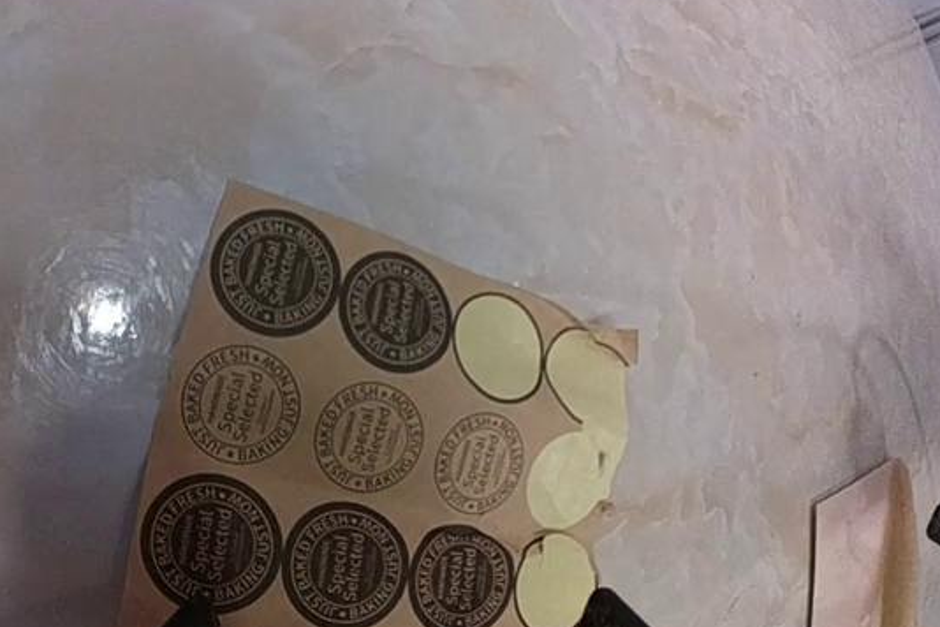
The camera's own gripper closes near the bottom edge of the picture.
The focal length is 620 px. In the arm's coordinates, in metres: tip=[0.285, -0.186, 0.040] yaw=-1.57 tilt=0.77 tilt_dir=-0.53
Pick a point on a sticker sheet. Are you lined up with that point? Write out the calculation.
Sticker sheet: pixel (374, 492)
Spot straight below the gripper: (338, 589)
Error right in the image: about 0.010 m
Error up in the image: about 0.019 m
Image right, in the arm's axes = (cos(yaw), sin(yaw)) = (cos(-1.57), sin(-1.57)) = (0.001, -1.000)
Image up, in the arm's axes = (-sin(yaw), cos(yaw)) = (1.000, 0.001)
Move = error right * image right + error up * image up = 0.010 * (0.001, -1.000) + 0.019 * (1.000, 0.001) = (0.019, -0.010) m
New position = tip + move = (0.285, -0.186) + (0.019, -0.010) = (0.304, -0.196) m
Length of the move = sqrt(0.019^2 + (-0.010)^2) = 0.021 m
Lined up (within 0.02 m)? 0.021 >= 0.02, so no
